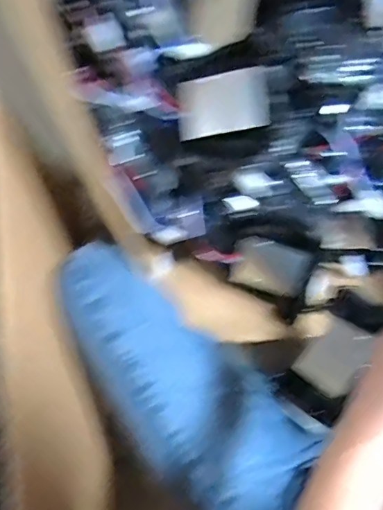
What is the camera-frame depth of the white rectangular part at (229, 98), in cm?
49.1
